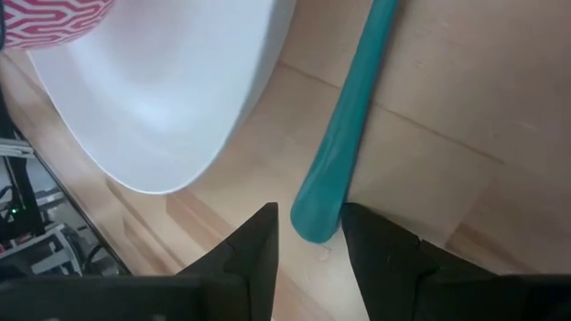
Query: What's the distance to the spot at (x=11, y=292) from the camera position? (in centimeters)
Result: The distance between the lens and the spot at (x=11, y=292) is 3.5 centimeters.
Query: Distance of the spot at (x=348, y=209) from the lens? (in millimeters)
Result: The camera sees the spot at (x=348, y=209) at a depth of 98 millimeters.
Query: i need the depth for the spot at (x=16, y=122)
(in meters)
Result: From the viewpoint of this photo, the spot at (x=16, y=122) is 0.409 meters away.
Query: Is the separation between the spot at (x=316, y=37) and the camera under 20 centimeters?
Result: yes
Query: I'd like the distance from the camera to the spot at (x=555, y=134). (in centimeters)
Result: Measured from the camera, the spot at (x=555, y=134) is 6.0 centimeters away.
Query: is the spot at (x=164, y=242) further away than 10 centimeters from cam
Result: yes
